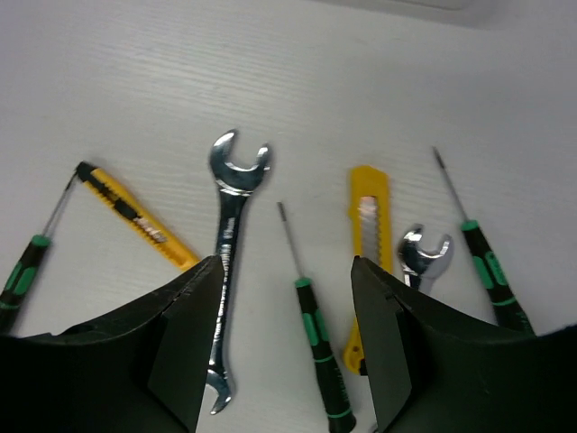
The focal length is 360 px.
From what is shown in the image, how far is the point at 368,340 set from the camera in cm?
11.7

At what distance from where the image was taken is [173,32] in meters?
0.21

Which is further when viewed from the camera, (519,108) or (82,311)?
(82,311)

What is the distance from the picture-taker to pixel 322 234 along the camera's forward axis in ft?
0.71

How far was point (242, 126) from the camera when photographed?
8.53 inches

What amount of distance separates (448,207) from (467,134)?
0.04 metres

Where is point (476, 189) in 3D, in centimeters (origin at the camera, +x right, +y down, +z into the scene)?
(11.3, -1.5, 20.8)

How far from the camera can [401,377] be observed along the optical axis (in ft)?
0.27

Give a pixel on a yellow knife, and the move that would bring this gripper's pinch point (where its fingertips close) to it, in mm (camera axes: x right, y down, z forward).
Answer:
(368,225), offset (49, -14, 63)

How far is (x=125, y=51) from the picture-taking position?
0.22 meters

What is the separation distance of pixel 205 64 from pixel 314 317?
16.7 centimetres

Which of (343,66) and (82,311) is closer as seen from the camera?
(343,66)

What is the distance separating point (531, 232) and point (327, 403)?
159 millimetres

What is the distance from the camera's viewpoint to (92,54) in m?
0.22

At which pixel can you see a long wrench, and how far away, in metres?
(230, 217), 0.219 metres

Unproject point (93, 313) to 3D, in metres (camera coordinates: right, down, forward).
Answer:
(-0.129, 0.066, 0.236)

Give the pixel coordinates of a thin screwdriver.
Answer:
[314, 337]

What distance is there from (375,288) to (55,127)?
22.8 cm

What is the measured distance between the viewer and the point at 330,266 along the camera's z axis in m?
0.22
